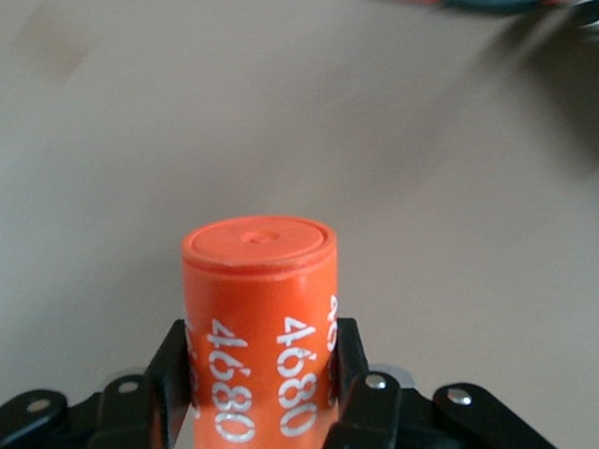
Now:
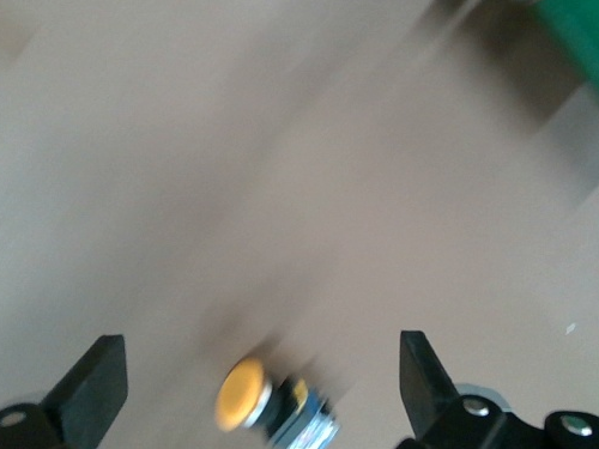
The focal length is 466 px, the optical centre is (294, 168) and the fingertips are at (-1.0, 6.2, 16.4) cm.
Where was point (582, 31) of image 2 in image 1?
out of view
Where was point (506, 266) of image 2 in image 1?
[553, 313]
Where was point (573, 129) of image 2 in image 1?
out of view
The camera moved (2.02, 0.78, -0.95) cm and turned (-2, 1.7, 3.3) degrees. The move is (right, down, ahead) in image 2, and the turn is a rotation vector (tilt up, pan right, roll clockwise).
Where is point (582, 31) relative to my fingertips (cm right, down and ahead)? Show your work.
In image 1: out of view, so can't triangulate
Depth by eye ≈ 22.5 cm
Right of the camera ≈ 14.1 cm
Down from the camera ≈ -6.7 cm
From the fingertips = (right, down, depth) - fingertips = (14.1, -6.7, 22.5) - (-1.0, 6.2, 16.4) = (15.1, -12.9, 6.1) cm
Between the fingers? no
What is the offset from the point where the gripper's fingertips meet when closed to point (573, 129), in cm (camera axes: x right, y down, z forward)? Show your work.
In image 1: out of view, so can't triangulate
Depth by eye ≈ 31.6 cm
Right of the camera ≈ 19.1 cm
Down from the camera ≈ -2.6 cm
From the fingertips = (right, down, depth) - fingertips = (19.1, -2.6, 31.6) - (-1.0, 6.2, 16.4) = (20.1, -8.8, 15.2) cm
Between the fingers? no
